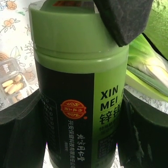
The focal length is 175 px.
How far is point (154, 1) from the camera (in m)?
0.284
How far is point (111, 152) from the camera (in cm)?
11.0
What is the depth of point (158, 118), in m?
0.074
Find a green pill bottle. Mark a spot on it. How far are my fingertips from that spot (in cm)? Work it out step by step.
Where the fingertips would meet: pixel (82, 85), depth ≈ 14.9 cm
Green pill bottle: pixel (75, 88), depth ≈ 7.9 cm
Ahead = object depth − fingertip depth = 7.9 − 14.9 = -7.0 cm
Right of the fingertips ≈ -0.2 cm
Down from the fingertips ≈ -0.8 cm
Distance = √(ahead² + right² + down²) = √((-7.0)² + (-0.2)² + (-0.8)²) = 7.0 cm
